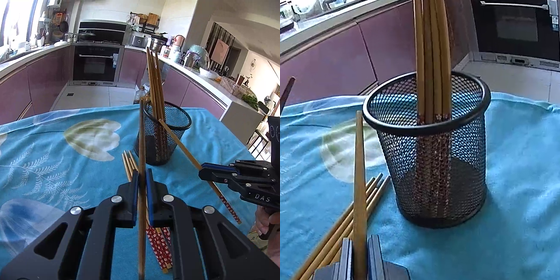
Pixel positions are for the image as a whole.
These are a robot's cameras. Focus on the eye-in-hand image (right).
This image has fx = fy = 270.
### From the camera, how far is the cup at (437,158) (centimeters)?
16.9 centimeters

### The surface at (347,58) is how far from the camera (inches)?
41.9 inches

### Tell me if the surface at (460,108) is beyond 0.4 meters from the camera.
No

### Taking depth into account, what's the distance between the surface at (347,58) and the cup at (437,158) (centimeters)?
101.4 centimeters

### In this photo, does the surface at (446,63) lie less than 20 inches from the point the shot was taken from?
Yes

